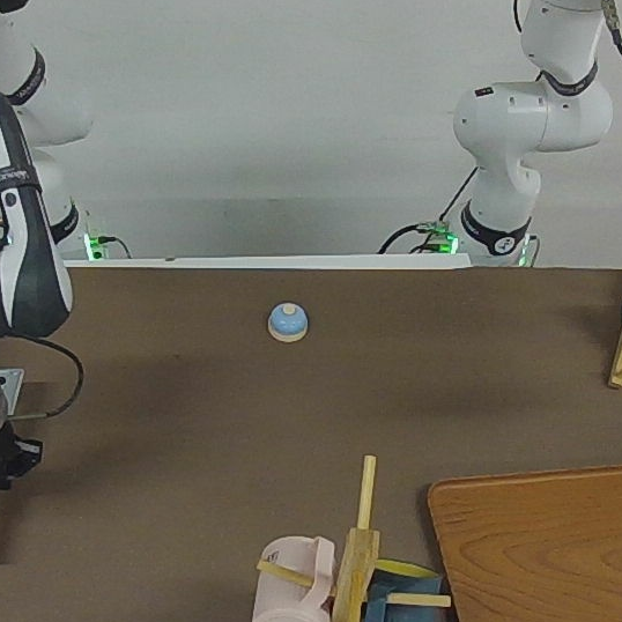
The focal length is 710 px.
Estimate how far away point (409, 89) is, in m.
1.654
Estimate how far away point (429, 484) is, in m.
0.990
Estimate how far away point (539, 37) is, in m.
1.025
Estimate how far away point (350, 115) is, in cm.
169.5
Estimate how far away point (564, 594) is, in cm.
90.2
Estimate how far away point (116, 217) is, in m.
1.924
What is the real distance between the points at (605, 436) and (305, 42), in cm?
106.1
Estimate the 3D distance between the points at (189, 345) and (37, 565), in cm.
41.4
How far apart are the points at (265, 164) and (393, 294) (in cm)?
75.8
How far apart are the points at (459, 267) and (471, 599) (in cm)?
60.8
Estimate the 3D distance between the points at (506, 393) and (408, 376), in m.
0.151
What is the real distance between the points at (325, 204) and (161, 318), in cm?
90.6
